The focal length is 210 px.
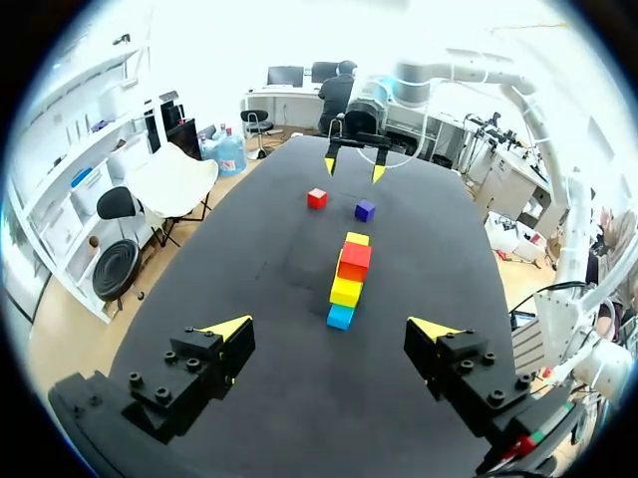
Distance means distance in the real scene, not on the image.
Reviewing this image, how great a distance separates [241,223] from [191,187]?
1.002 metres

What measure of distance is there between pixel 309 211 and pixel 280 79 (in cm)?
319.0

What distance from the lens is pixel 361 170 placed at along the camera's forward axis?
59.6 cm

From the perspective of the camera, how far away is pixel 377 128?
395mm

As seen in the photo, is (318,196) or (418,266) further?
(318,196)

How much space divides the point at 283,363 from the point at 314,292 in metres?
0.121

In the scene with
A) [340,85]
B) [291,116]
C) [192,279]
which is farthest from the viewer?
[291,116]

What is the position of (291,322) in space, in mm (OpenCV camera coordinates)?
(-53, 112, 282)

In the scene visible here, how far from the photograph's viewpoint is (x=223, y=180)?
1.846 metres

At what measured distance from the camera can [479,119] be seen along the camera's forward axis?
65.28 inches

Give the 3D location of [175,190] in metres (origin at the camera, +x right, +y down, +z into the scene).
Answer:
(-0.928, -0.321, 1.000)

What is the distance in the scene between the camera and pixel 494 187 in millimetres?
1520

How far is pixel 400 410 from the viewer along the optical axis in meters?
0.200

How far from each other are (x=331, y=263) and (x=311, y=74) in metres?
3.165

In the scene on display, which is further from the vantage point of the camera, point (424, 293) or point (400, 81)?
point (400, 81)

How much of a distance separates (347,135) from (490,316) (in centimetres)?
48.5

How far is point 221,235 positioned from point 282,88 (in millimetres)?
3032

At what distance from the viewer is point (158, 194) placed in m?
0.907

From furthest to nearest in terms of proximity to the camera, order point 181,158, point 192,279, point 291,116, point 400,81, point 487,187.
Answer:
point 291,116 > point 487,187 > point 181,158 > point 400,81 > point 192,279

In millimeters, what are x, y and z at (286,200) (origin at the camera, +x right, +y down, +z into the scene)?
(-96, -98, 466)

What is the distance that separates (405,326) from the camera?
289 mm

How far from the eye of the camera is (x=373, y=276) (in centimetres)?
34.9

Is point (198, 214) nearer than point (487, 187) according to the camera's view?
Yes
